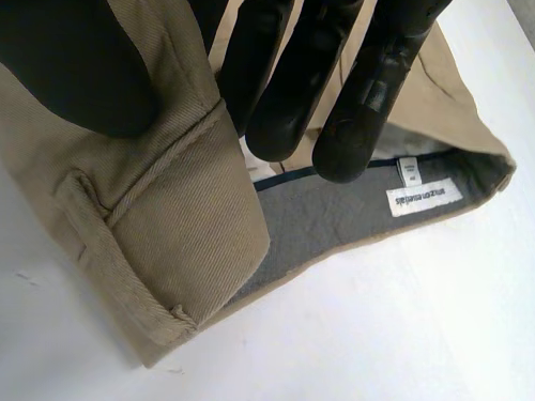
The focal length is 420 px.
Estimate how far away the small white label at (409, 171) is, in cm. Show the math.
Real size ≈ 1.8 cm
Edges: (406, 158), (412, 185)
Size in pixels = √((412 − 406)² + (185 − 158)²) = 28 px
Distance = focal length × real size / size in pixels = 420 × 1.8 / 28 = 27.0 cm
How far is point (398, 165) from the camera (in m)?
0.265
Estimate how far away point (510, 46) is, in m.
0.546
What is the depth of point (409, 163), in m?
0.271
